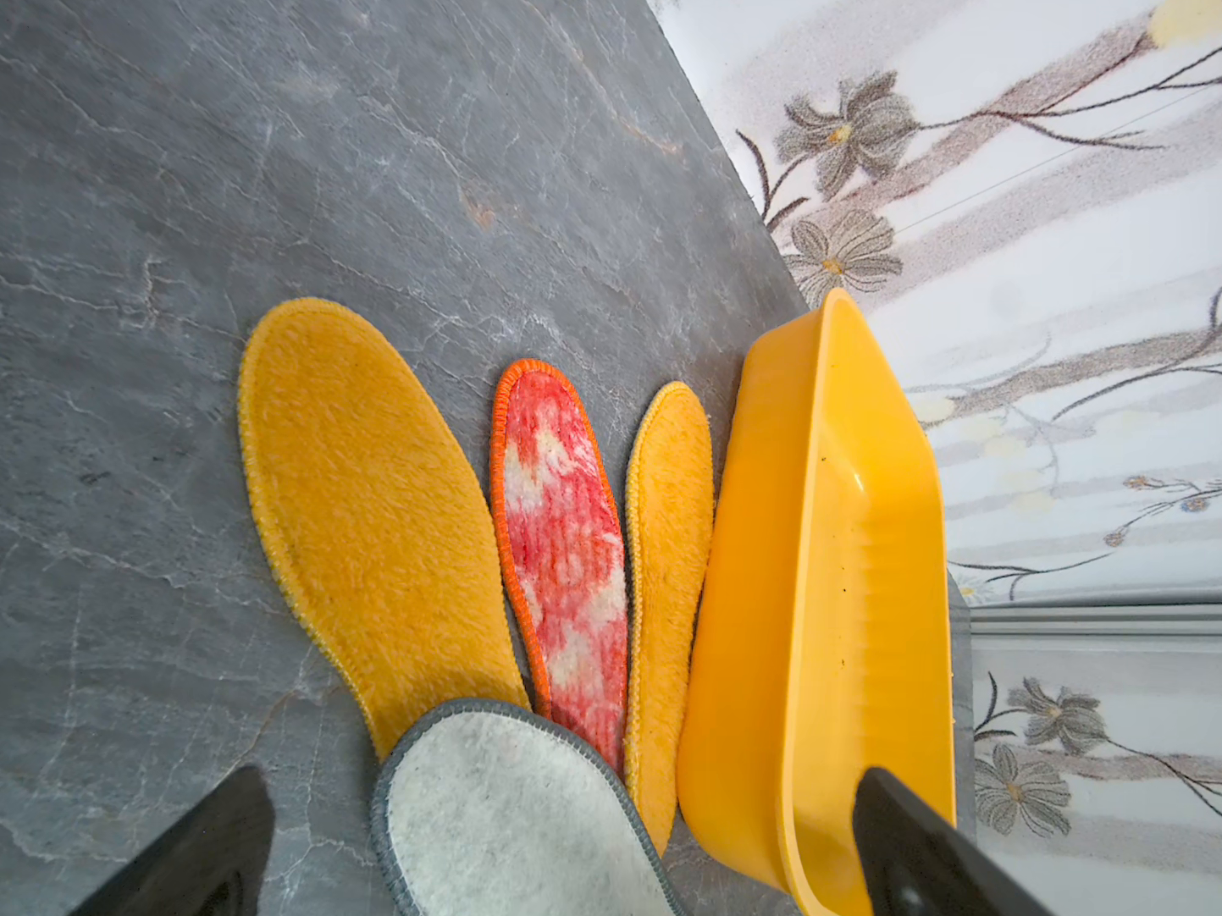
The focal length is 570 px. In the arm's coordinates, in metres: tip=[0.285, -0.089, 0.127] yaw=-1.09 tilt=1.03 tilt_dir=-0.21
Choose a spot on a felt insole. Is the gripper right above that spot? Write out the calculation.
Felt insole: pixel (364, 487)
Going straight down, the gripper lands at: (297, 727)
Offset right in the picture ≈ 0.011 m
Offset up in the picture ≈ 0.070 m
Picture right, in the arm's axes = (cos(yaw), sin(yaw)) = (cos(-1.09), sin(-1.09)) = (0.462, -0.887)
Picture up, in the arm's axes = (-sin(yaw), cos(yaw)) = (0.887, 0.462)
Move = offset right × picture right + offset up × picture up = 0.011 × (0.462, -0.887) + 0.070 × (0.887, 0.462) = (0.067, 0.023) m
Goal = tip + move = (0.285, -0.089) + (0.067, 0.023) = (0.352, -0.066) m
Length of the move = √(0.067² + 0.023²) = 0.071 m
Lined up (within 0.02 m)? 0.071 ≥ 0.02, so no
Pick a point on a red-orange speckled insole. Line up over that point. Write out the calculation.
Red-orange speckled insole: pixel (562, 554)
Going straight down, the gripper lands at: (297, 727)
Offset right in the picture ≈ 0.104 m
Offset up in the picture ≈ 0.056 m
Picture right, in the arm's axes = (cos(yaw), sin(yaw)) = (cos(-1.09), sin(-1.09)) = (0.462, -0.887)
Picture up, in the arm's axes = (-sin(yaw), cos(yaw)) = (0.887, 0.462)
Move = offset right × picture right + offset up × picture up = 0.104 × (0.462, -0.887) + 0.056 × (0.887, 0.462) = (0.098, -0.066) m
Goal = tip + move = (0.285, -0.089) + (0.098, -0.066) = (0.383, -0.155) m
Length of the move = √(0.098² + (-0.066)²) = 0.118 m
Lined up before moving (within 0.02 m)? 0.118 ≥ 0.02, so no
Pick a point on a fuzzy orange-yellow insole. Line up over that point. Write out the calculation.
Fuzzy orange-yellow insole: pixel (669, 469)
Going straight down, the gripper lands at: (297, 727)
Offset right in the picture ≈ 0.186 m
Offset up in the picture ≈ 0.108 m
Picture right, in the arm's axes = (cos(yaw), sin(yaw)) = (cos(-1.09), sin(-1.09)) = (0.462, -0.887)
Picture up, in the arm's axes = (-sin(yaw), cos(yaw)) = (0.887, 0.462)
Move = offset right × picture right + offset up × picture up = 0.186 × (0.462, -0.887) + 0.108 × (0.887, 0.462) = (0.182, -0.115) m
Goal = tip + move = (0.285, -0.089) + (0.182, -0.115) = (0.467, -0.204) m
Length of the move = √(0.182² + (-0.115)²) = 0.215 m
Lined up before moving (within 0.02 m)? 0.215 ≥ 0.02, so no
